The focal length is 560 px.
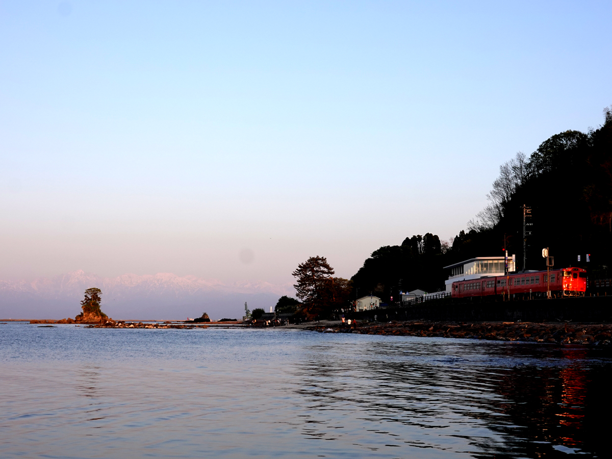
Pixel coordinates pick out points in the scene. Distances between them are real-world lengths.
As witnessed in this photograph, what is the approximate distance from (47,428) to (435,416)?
1034 centimetres

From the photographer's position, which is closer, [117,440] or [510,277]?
[117,440]

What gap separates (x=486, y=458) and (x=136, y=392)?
14474 millimetres

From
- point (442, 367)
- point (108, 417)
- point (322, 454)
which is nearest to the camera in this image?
point (322, 454)

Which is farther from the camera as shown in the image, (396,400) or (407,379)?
(407,379)

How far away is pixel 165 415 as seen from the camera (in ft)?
53.4

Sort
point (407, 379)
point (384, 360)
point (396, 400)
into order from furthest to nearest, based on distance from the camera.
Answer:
1. point (384, 360)
2. point (407, 379)
3. point (396, 400)

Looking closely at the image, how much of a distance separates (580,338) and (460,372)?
25.6 metres

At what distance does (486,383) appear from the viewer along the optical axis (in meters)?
22.6

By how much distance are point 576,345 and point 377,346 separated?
16527 millimetres

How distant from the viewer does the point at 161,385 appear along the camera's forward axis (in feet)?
77.4

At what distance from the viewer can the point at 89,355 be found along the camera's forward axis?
43.9 meters

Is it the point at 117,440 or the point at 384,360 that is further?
the point at 384,360

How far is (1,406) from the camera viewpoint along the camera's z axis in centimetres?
1789

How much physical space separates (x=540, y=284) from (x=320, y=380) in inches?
2236

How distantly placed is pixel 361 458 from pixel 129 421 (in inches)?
288

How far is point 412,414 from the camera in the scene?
16.0 m

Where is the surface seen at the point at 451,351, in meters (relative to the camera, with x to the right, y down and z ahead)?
(10.75, 9.05, 41.44)

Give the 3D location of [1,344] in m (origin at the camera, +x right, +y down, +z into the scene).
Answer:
(-34.07, 12.86, 62.53)

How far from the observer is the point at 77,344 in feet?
206

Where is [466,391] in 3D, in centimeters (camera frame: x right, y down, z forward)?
(589, 593, 2048)

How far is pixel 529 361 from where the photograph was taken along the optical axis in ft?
104

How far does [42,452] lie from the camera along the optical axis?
38.3 ft
